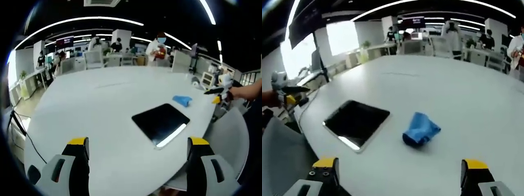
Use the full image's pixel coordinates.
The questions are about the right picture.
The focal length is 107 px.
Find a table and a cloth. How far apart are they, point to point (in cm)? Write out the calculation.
Table: pixel (456, 89), depth ≈ 40.8 cm
Cloth: pixel (421, 130), depth ≈ 22.1 cm
Difference across the image ≈ 25.4 cm
Depth difference = 40.8 - 22.1 = 18.7 cm
Straight-line distance = sqrt(difference across the image^2 + depth difference^2) = sqrt(25.4^2 + 18.7^2) = 31.5 cm
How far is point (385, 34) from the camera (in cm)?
508.1
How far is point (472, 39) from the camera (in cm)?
204.6
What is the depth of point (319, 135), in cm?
29.9
